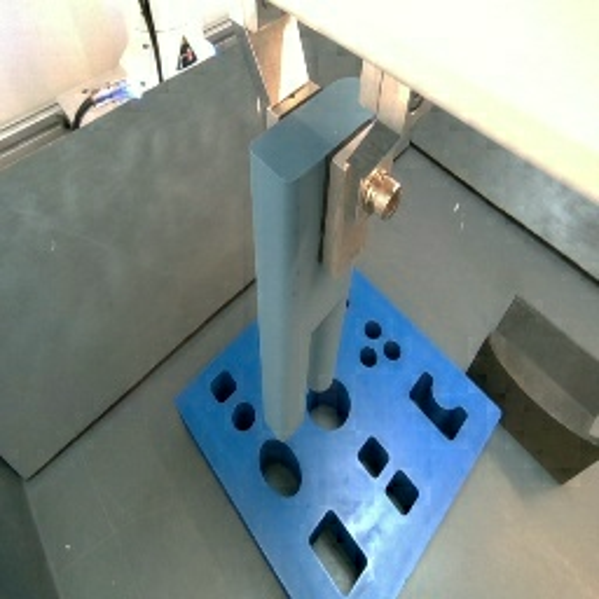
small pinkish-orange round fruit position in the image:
Not in view
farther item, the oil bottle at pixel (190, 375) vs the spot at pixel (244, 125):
No oil bottle in view
